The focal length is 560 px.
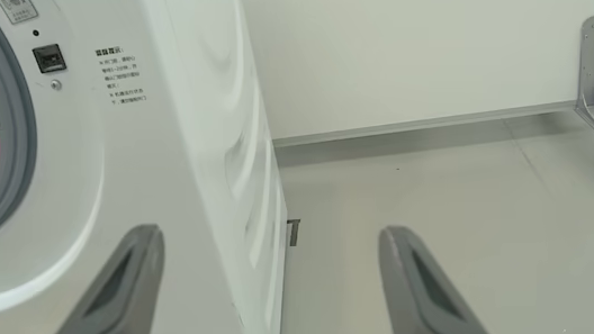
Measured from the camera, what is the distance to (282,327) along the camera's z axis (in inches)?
29.28

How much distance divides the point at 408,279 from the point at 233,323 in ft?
1.490

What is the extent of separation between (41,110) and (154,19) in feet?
0.424

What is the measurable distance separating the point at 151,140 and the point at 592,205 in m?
0.725

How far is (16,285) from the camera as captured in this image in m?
0.522

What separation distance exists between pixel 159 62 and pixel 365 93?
2.195ft

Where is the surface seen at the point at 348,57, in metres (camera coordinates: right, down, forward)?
(0.088, -0.189, 0.990)

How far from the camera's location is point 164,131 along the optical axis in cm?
42.4

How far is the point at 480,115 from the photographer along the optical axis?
1050mm

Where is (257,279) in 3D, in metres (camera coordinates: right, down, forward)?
(-0.045, 0.127, 0.619)

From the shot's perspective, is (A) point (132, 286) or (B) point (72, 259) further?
(B) point (72, 259)

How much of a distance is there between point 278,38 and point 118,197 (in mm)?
585

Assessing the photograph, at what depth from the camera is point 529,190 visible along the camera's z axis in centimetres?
93.8

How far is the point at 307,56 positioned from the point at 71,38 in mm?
625

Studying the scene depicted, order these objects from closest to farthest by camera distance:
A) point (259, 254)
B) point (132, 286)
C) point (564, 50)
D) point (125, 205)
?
1. point (132, 286)
2. point (125, 205)
3. point (259, 254)
4. point (564, 50)

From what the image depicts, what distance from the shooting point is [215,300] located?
0.511 metres

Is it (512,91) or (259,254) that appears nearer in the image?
(259,254)

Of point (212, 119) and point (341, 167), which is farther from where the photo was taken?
point (341, 167)

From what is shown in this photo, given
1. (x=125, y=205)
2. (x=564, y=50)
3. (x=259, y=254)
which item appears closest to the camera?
(x=125, y=205)

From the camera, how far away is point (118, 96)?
40.9 cm

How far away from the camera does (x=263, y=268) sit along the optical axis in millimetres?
670

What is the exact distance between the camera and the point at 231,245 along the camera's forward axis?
20.44 inches

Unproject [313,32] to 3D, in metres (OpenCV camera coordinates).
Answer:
(0.026, -0.229, 0.965)
